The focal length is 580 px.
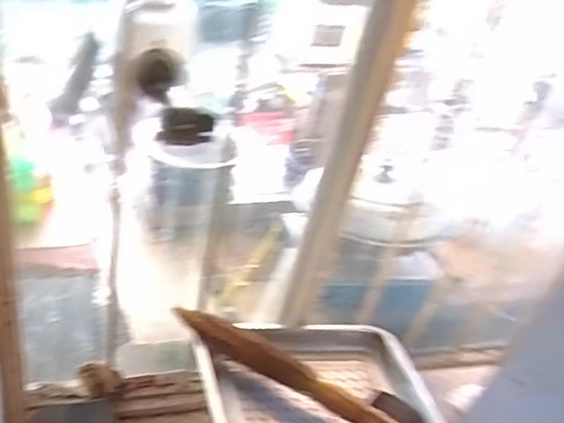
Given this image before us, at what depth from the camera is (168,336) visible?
4.375 feet

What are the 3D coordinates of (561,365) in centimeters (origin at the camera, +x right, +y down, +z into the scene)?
(42.0, 25.5, 102.2)

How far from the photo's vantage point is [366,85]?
1023 mm

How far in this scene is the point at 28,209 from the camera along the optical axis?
1.49 m

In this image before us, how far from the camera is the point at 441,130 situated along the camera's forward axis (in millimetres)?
1645

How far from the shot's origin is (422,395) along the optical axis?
3.617 feet

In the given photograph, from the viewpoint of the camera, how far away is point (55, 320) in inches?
41.76

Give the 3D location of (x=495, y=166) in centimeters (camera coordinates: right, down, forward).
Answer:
(47.2, -8.1, 159.0)

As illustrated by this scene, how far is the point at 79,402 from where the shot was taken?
112.1cm

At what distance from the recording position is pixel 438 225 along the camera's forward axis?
1.71m

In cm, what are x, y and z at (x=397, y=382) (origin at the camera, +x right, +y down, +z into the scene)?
(20.7, 32.8, 113.8)

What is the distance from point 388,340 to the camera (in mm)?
1206
